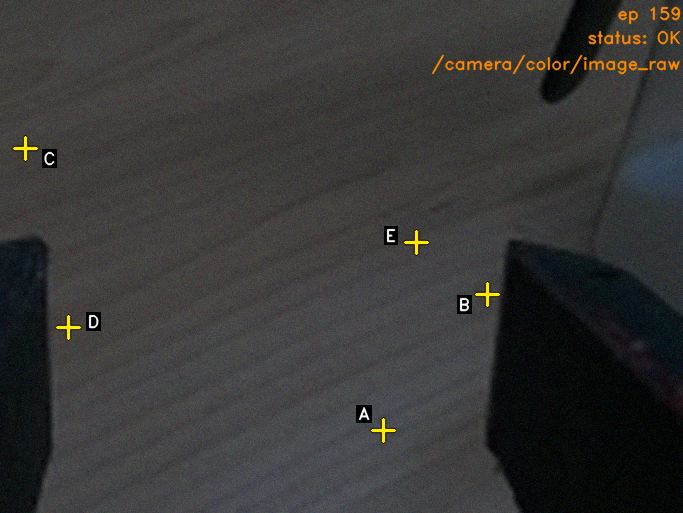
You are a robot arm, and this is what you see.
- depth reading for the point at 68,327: 203 mm
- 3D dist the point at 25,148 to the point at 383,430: 122 mm
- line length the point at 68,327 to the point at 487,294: 90 mm
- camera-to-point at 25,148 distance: 253 mm
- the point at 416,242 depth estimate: 240 mm
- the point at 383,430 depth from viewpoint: 192 mm
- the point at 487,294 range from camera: 227 mm
